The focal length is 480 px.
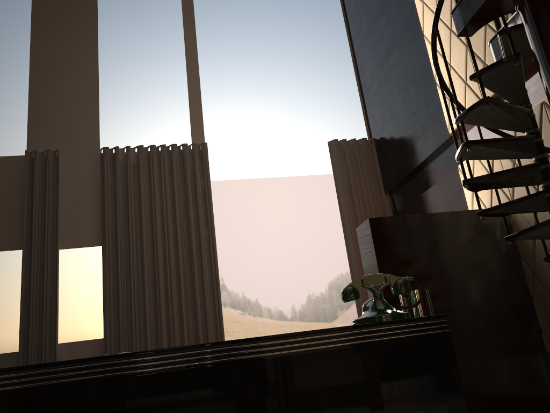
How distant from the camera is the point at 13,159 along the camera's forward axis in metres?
5.81

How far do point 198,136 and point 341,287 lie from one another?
111 inches

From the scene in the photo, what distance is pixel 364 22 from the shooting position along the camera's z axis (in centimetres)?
665

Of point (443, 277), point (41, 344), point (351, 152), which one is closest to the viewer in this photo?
point (443, 277)

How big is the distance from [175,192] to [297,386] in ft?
16.5

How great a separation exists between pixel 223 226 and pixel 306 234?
1184 mm

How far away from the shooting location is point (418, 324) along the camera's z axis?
3.81ft

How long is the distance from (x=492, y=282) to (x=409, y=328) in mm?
2939

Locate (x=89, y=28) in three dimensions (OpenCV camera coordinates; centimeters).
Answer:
(-255, -245, 656)

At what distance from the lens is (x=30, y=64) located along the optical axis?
6242 millimetres

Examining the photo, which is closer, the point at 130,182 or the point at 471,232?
the point at 471,232

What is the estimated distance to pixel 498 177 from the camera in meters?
2.86

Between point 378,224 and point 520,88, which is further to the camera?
point 378,224

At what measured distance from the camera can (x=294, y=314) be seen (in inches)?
252

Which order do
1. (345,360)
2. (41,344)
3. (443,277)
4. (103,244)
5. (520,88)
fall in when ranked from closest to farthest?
(345,360), (520,88), (443,277), (41,344), (103,244)

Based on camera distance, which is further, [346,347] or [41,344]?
[41,344]

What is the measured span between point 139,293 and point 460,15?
4.35 m

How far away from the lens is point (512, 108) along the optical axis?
2.77 meters

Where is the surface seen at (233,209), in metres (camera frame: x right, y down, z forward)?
(-0.58, 0.05, 6.72)

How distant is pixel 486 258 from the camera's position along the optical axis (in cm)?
379

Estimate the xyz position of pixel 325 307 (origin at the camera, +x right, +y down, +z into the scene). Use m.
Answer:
(0.69, 1.38, 6.49)

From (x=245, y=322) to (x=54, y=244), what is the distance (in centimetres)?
253

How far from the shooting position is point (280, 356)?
108 centimetres
